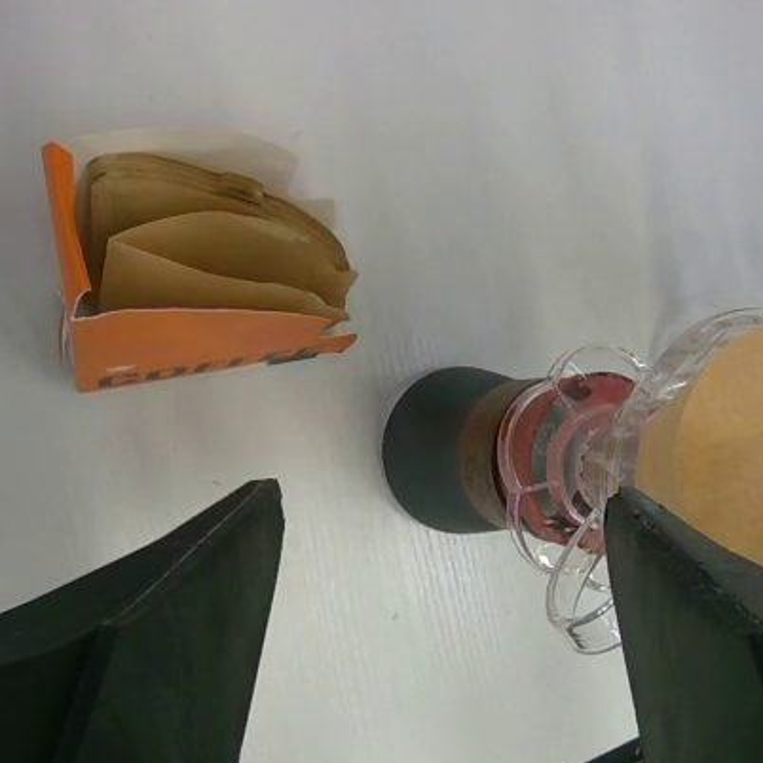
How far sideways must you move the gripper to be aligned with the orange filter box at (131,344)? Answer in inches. Left 4 in.
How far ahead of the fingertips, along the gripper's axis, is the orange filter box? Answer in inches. 4 in.
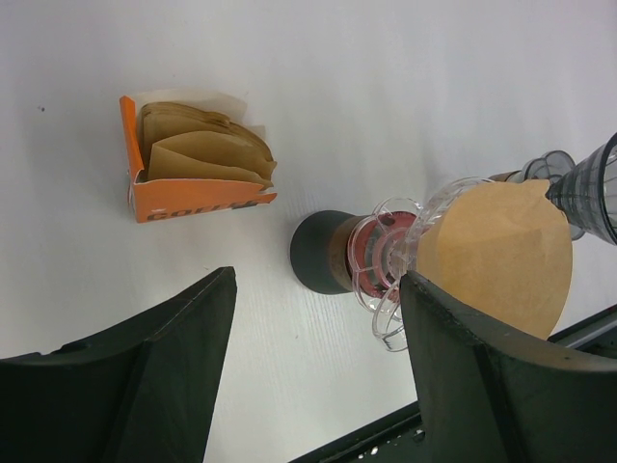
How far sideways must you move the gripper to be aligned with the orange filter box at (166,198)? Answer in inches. Left 4 in.
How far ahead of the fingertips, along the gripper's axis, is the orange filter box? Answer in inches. 4 in.
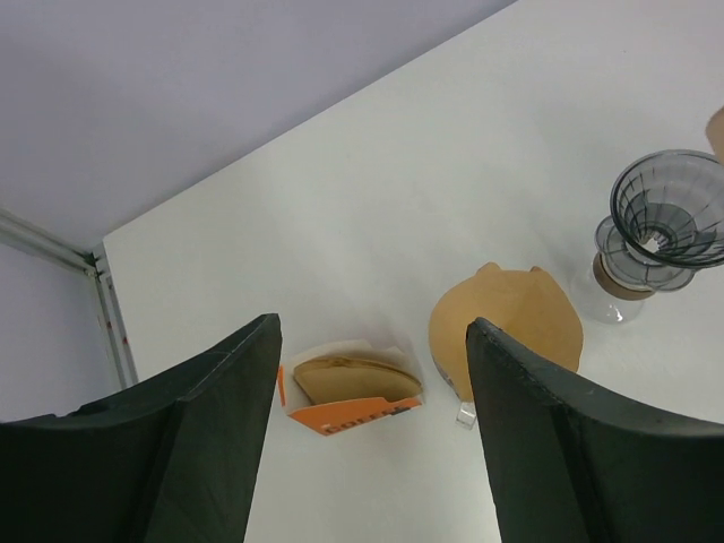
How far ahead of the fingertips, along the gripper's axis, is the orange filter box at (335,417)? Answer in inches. 4 in.
